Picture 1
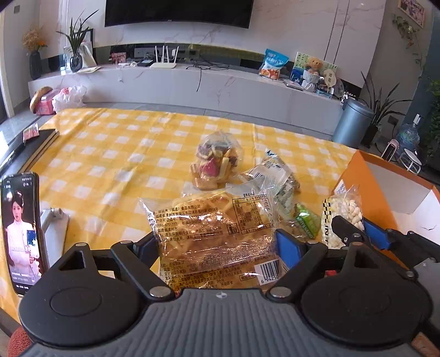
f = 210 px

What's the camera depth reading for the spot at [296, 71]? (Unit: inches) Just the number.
56.8
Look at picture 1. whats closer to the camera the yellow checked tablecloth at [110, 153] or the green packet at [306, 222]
green packet
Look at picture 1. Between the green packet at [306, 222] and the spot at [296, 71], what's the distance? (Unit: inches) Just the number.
63.3
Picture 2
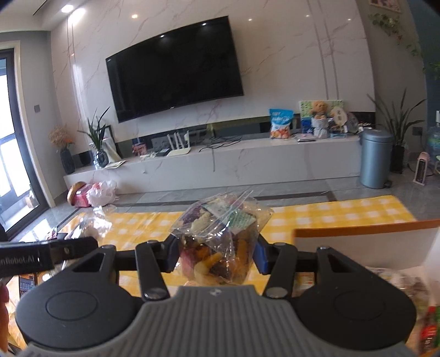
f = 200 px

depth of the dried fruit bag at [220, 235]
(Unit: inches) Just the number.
4.6
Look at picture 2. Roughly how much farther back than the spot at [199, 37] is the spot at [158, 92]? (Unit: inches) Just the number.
10.6
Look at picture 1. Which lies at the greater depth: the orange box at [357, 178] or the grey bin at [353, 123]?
grey bin
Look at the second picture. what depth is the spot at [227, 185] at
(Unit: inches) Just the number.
64.6
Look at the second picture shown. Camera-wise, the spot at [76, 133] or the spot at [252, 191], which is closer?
spot at [252, 191]
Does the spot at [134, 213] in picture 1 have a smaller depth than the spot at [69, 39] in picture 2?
Yep
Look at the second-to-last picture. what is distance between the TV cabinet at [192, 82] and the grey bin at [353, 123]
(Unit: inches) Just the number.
49.1
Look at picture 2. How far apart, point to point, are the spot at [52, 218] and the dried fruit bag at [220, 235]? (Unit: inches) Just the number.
95.5
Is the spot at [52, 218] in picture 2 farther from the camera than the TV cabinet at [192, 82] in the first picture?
Yep
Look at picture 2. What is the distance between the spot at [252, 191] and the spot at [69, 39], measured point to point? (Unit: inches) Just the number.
107.1
